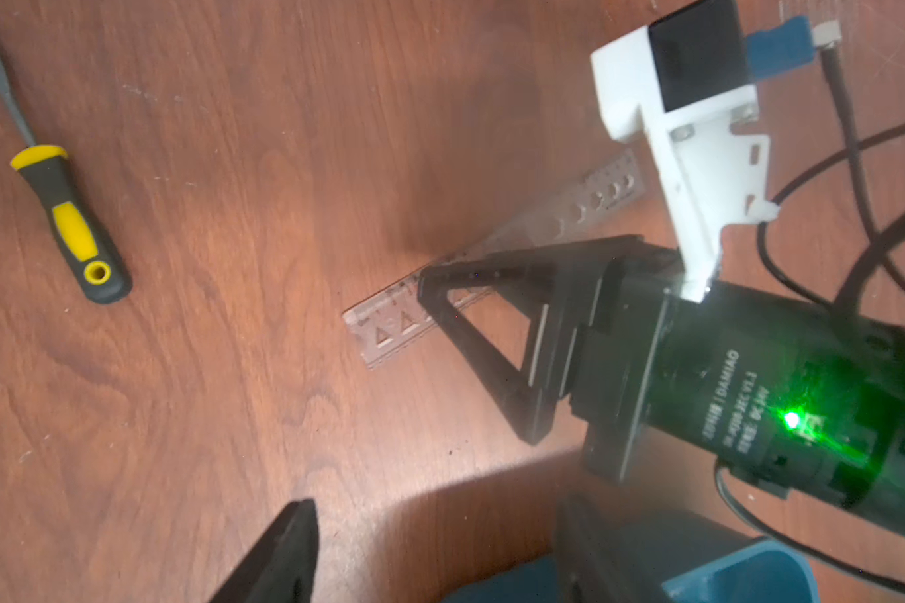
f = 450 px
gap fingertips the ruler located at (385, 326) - 14.3 cm
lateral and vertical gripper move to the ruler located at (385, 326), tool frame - left by 3.0 cm / down by 5.0 cm
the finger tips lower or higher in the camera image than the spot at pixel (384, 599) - higher
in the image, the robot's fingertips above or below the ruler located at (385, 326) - below
